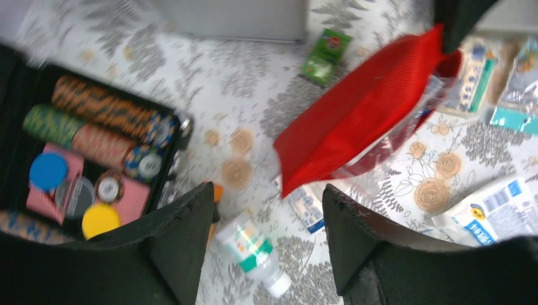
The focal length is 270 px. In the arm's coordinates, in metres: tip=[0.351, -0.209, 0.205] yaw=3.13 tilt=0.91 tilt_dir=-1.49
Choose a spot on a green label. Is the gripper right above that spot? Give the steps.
Green label: at (257, 253)
Spot straight below the gripper: (277, 181)
Error right in the image: about -0.030 m
Error up in the image: about -0.084 m
Image right, in the arm's axes = (cos(yaw), sin(yaw)) = (cos(3.13), sin(3.13)) = (-1.000, 0.012)
Image up, in the arm's axes = (-sin(yaw), cos(yaw)) = (-0.012, -1.000)
Move = error right * image right + error up * image up = -0.030 * (-1.000, 0.012) + (-0.084) * (-0.012, -1.000) = (0.031, 0.084) m
Goal = tip + move = (0.351, -0.209) + (0.031, 0.084) = (0.382, -0.125) m
Distance to move = sqrt(0.031^2 + 0.084^2) = 0.090 m
Lined up (within 0.02 m)? 0.090 >= 0.02, so no
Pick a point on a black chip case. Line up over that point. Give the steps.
Black chip case: at (77, 159)
Spot straight below the gripper: (277, 181)
Error right in the image: about -0.272 m
Error up in the image: about 0.021 m
Image right, in the arm's axes = (cos(yaw), sin(yaw)) = (cos(3.13), sin(3.13)) = (-1.000, 0.012)
Image up, in the arm's axes = (-sin(yaw), cos(yaw)) = (-0.012, -1.000)
Move = error right * image right + error up * image up = -0.272 * (-1.000, 0.012) + 0.021 * (-0.012, -1.000) = (0.272, -0.024) m
Goal = tip + move = (0.351, -0.209) + (0.272, -0.024) = (0.623, -0.233) m
Distance to move = sqrt(0.272^2 + (-0.024)^2) = 0.273 m
Lined up already (within 0.02 m)? 0.273 >= 0.02, so no
